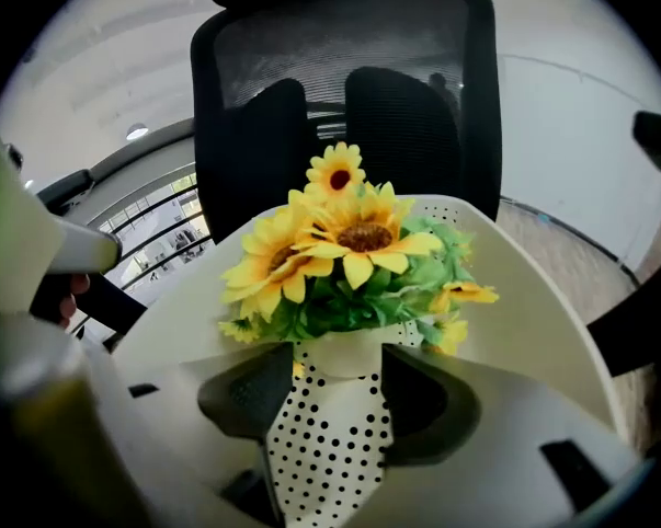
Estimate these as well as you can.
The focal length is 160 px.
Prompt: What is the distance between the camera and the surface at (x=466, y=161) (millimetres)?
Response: Around 139 millimetres.

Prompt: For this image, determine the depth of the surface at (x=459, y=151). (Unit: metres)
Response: Around 0.137 metres.

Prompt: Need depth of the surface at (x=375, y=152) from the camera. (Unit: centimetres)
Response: Close to 16.9 centimetres.

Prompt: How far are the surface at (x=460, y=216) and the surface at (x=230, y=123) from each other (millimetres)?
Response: I'd say 324 millimetres.

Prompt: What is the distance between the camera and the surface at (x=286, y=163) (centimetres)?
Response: About 19.8 centimetres from the camera.

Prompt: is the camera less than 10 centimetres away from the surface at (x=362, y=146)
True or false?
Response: False.

